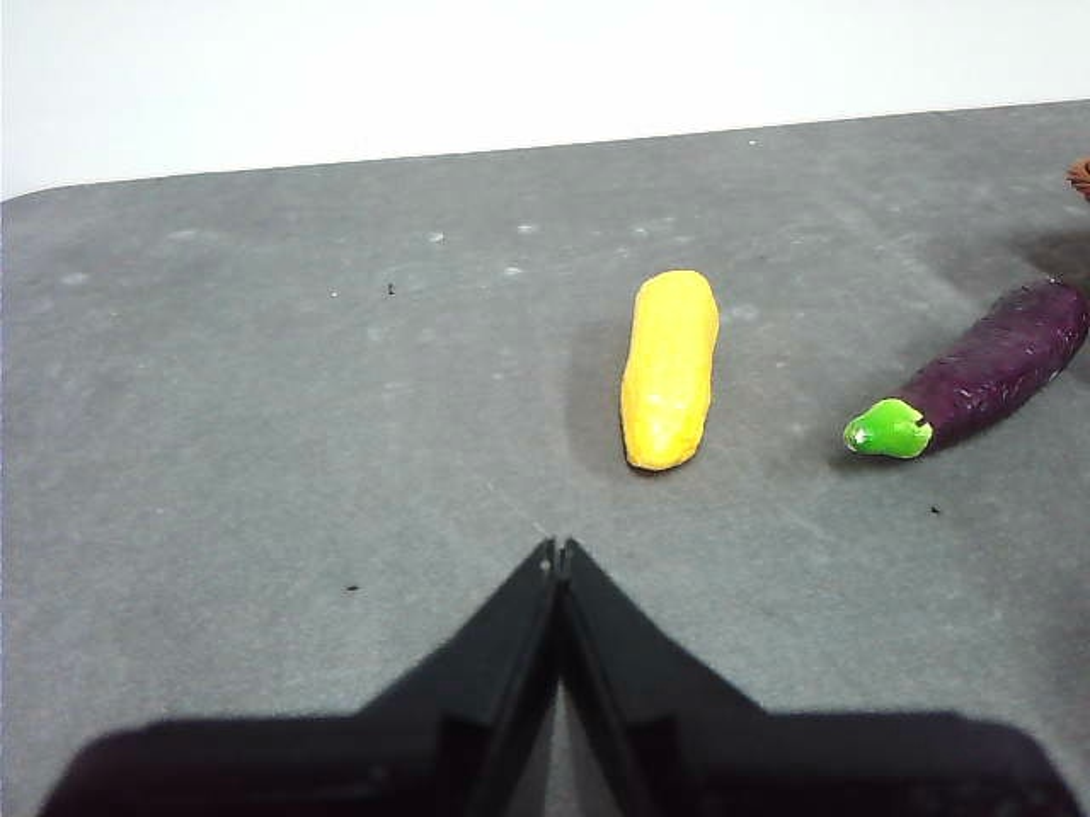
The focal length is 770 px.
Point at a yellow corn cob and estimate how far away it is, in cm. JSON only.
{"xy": [675, 315], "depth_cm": 35.1}
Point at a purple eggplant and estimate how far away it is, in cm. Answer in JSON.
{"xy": [1034, 327], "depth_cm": 33.8}
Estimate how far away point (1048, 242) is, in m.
0.49
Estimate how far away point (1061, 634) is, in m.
0.25
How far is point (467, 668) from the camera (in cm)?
8.8
